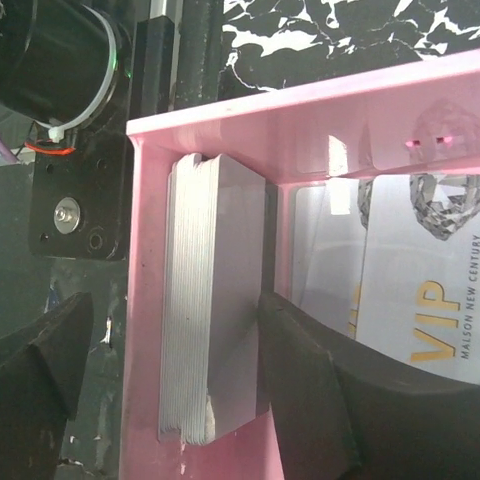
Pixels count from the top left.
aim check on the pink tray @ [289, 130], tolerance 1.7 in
no

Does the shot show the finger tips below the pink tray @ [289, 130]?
yes

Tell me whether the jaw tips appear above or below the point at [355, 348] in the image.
above

